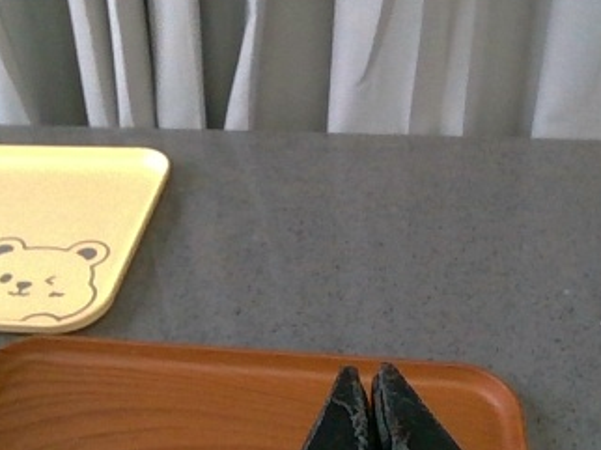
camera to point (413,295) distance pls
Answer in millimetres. around 488 mm
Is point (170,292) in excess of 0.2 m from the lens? yes
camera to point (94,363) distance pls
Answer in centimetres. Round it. around 44 cm
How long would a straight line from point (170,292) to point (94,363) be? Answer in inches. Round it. around 3 in
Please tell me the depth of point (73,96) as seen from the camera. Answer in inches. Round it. around 28 in
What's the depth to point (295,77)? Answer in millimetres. around 670 mm
